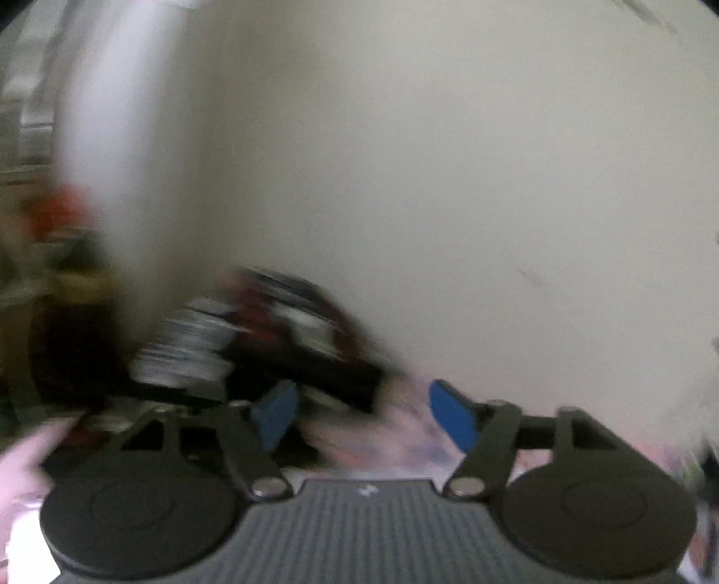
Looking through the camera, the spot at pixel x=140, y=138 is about 0.37 metres away.
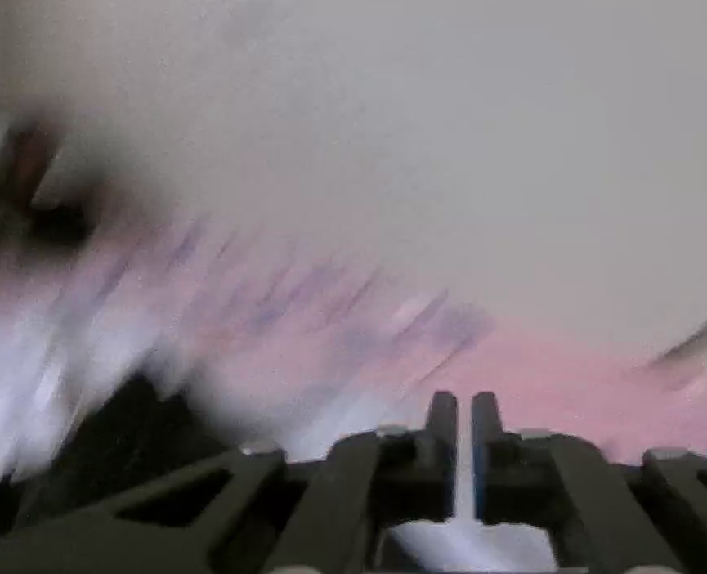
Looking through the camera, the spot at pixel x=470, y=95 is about 0.35 metres away.
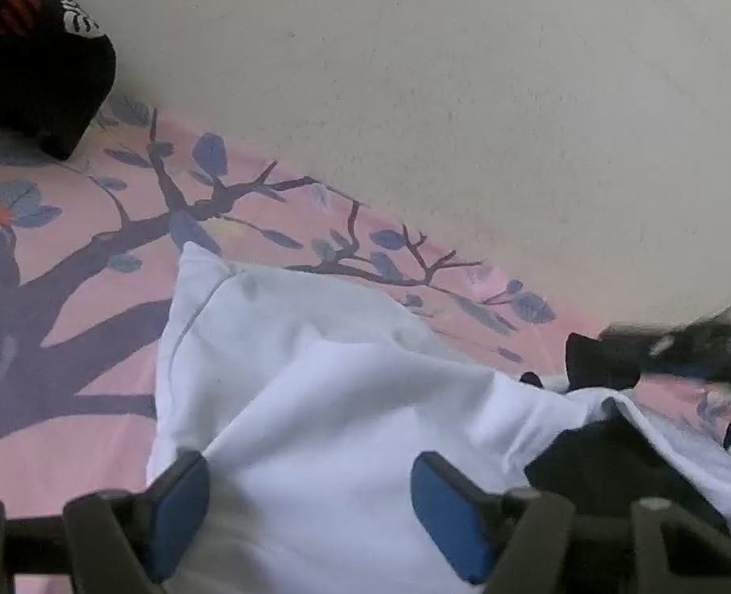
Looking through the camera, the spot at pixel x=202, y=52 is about 0.39 metres away.
